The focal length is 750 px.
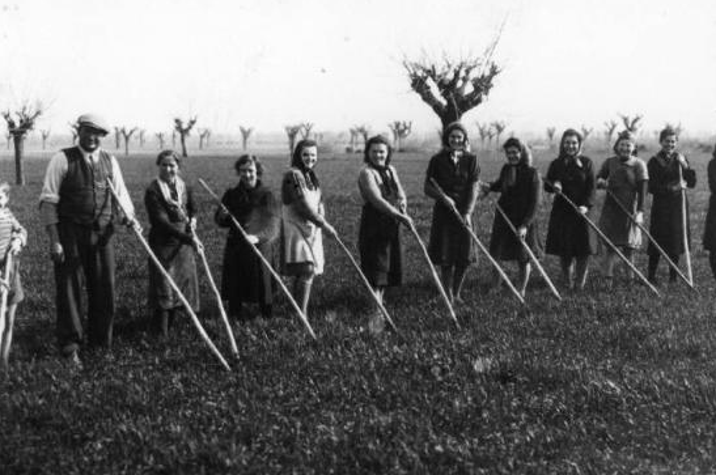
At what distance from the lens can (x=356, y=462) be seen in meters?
4.99

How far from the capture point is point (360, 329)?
7922 mm

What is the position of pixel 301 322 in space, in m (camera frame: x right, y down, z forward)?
(-0.62, 0.94, 8.27)

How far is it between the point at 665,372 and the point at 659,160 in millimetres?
5510

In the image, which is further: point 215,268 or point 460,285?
point 215,268

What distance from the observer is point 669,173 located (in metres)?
11.1

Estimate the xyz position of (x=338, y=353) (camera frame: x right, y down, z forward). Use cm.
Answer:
(-19, 111, 712)

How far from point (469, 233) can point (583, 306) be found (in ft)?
5.43

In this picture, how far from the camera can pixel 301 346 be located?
739 cm

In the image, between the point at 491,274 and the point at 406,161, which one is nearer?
the point at 491,274

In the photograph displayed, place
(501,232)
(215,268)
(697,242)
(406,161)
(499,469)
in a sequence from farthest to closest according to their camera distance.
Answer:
(406,161) > (697,242) > (215,268) > (501,232) > (499,469)

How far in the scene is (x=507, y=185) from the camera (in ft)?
33.7

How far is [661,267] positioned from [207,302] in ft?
24.8

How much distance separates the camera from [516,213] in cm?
1029

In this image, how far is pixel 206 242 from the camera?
579 inches

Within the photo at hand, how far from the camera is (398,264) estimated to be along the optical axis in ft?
29.2

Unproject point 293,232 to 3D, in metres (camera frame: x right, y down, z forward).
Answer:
(-0.73, -0.06, 8.53)

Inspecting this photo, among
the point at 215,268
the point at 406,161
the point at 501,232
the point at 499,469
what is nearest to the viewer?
the point at 499,469

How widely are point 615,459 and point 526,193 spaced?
559cm

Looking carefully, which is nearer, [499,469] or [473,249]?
[499,469]

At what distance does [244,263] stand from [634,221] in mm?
5770

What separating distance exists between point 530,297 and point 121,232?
9175mm

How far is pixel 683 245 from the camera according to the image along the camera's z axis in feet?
36.9
